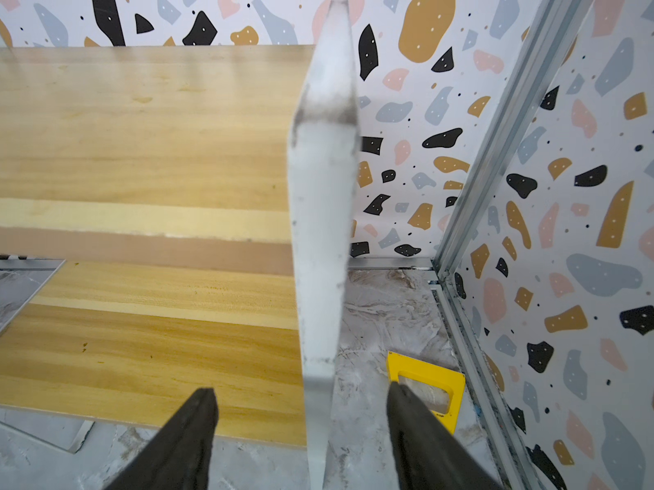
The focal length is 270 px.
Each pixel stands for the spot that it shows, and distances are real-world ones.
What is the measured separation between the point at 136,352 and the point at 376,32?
0.387 m

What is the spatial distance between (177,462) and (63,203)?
0.072 metres

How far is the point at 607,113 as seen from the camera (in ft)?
0.932

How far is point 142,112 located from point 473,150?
424mm

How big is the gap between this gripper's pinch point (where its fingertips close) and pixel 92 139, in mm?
120

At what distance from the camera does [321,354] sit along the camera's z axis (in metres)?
0.087

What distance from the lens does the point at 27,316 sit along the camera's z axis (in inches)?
8.86

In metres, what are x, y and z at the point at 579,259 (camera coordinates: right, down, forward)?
(0.260, 0.014, 0.310)

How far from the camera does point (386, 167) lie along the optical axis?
42.5 cm

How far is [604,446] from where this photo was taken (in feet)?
0.926

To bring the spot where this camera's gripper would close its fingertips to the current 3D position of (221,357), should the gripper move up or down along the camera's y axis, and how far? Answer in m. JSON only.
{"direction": "down", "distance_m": 0.034}

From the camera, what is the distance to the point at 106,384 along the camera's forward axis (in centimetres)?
19.5

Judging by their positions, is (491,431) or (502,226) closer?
(491,431)

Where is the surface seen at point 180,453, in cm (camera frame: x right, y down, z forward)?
(-3.8, 5.0, 6.7)

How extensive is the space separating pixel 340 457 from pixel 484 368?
251mm

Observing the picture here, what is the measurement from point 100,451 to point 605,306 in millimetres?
550

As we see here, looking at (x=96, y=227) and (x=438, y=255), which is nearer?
(x=96, y=227)

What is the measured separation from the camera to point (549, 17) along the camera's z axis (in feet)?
0.999

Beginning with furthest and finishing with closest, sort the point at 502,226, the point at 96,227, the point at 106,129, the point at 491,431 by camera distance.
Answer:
the point at 502,226 → the point at 491,431 → the point at 106,129 → the point at 96,227

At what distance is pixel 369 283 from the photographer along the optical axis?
1.564ft

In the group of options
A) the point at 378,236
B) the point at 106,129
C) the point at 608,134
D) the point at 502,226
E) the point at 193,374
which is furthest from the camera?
the point at 378,236

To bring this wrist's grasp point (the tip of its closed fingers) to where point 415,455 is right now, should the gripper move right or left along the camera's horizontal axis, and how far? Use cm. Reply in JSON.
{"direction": "right", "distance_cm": 3.2}

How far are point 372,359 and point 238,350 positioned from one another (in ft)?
0.746

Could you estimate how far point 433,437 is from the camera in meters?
0.072

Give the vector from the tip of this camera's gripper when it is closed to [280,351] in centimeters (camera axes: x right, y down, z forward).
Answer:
(-3.0, 2.9, 12.3)

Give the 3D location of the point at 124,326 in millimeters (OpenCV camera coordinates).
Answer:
(-177, 67, 224)
